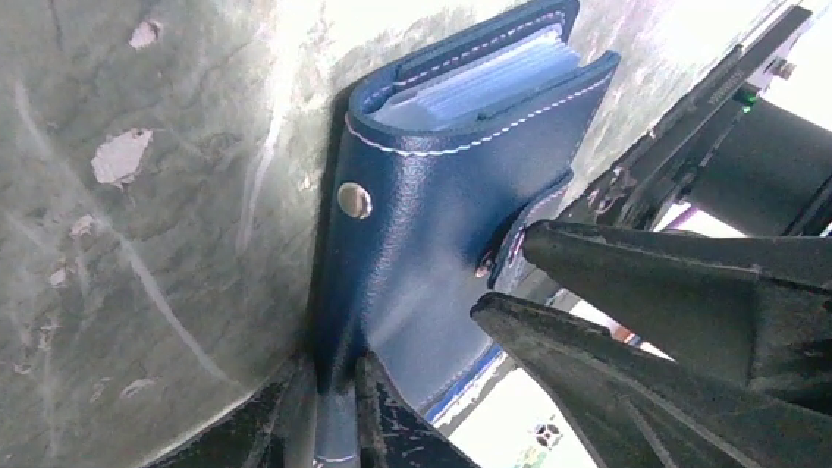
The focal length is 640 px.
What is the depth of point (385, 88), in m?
0.108
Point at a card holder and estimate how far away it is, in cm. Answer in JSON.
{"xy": [451, 176], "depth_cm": 11.5}
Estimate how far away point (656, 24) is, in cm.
20.0
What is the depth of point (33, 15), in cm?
6.2
